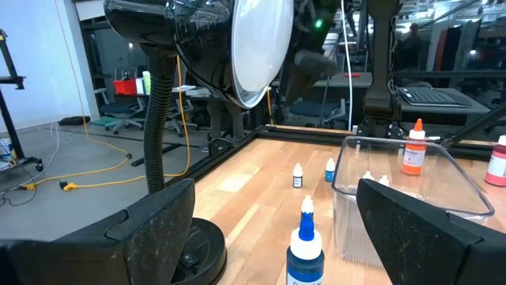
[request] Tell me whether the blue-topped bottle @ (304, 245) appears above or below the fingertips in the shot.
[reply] Below.
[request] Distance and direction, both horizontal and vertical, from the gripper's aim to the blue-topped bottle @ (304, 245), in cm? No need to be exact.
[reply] 3 centimetres to the right, then 10 centimetres down.
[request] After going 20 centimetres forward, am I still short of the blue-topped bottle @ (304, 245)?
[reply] No.
